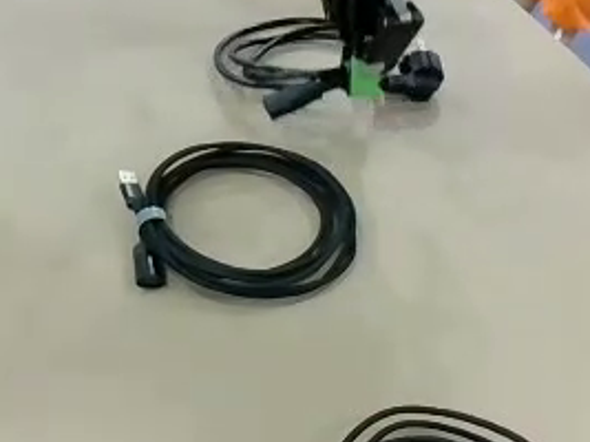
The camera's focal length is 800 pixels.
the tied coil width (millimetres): 149
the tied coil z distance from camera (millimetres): 532
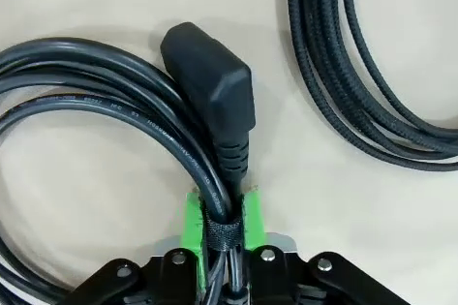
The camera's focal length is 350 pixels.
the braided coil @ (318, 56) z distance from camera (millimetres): 131
